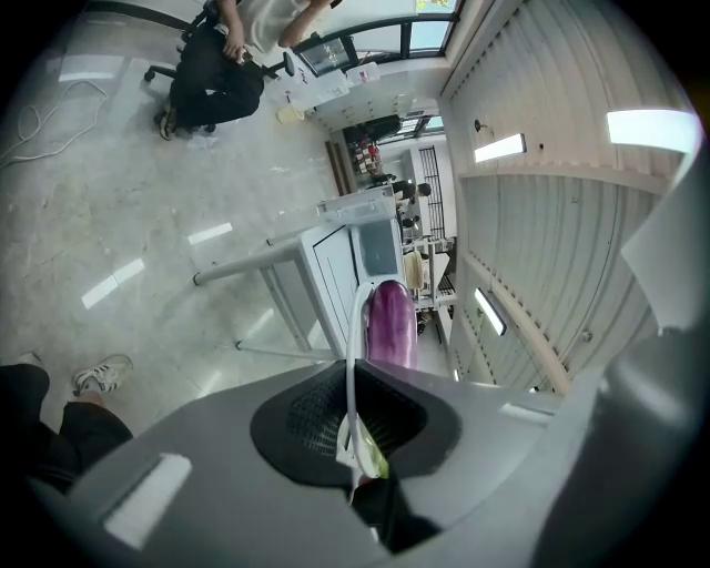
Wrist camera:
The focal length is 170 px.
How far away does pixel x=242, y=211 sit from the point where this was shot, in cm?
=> 105.3 cm.
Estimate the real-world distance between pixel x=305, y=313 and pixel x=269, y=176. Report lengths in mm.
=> 1407 mm.
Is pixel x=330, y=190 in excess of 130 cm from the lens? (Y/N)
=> Y.
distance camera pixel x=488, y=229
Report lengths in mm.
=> 2592 mm.
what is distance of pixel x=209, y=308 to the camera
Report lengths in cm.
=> 77.2 cm.
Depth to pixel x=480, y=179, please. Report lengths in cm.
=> 237.5 cm.
